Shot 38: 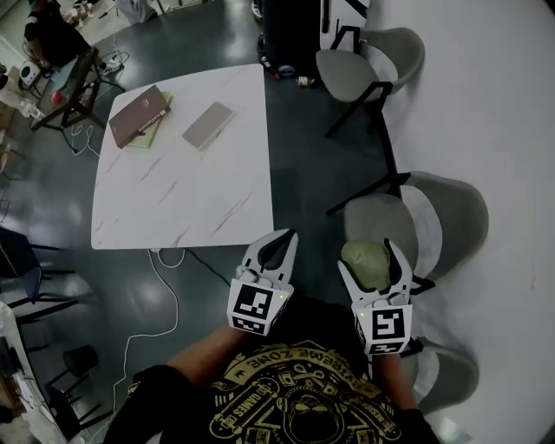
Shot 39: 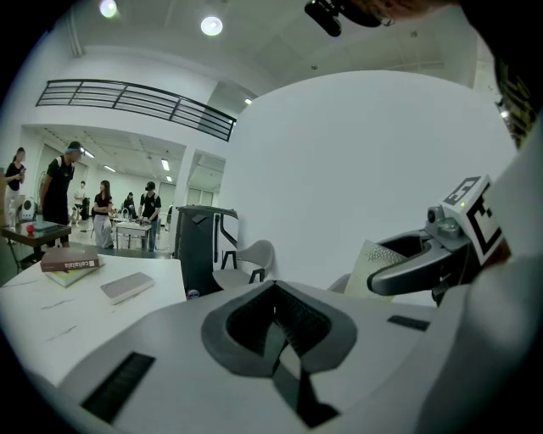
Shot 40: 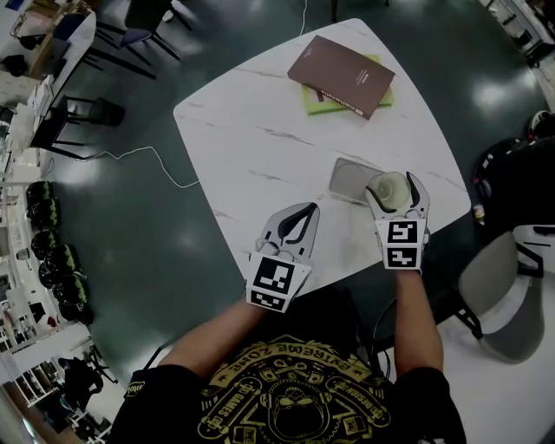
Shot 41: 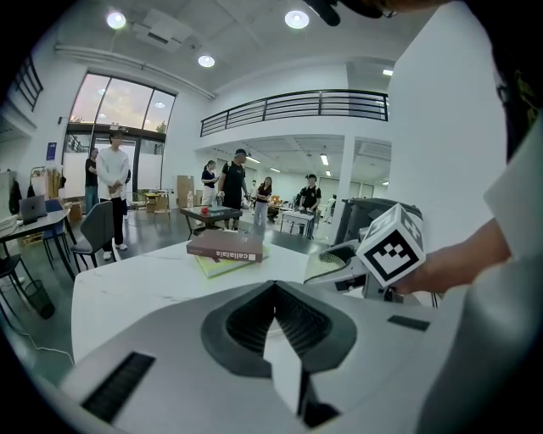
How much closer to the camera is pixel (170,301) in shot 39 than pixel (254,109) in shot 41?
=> 2937 mm
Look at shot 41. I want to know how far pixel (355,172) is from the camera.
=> 4489 mm
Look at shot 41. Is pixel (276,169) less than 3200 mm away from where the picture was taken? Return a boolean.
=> False
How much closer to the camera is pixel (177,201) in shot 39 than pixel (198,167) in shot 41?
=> 2696 mm
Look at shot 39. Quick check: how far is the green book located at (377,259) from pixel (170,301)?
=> 532 mm
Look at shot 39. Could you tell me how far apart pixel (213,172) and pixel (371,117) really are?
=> 4653 mm
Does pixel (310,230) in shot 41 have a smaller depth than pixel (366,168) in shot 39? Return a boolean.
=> False
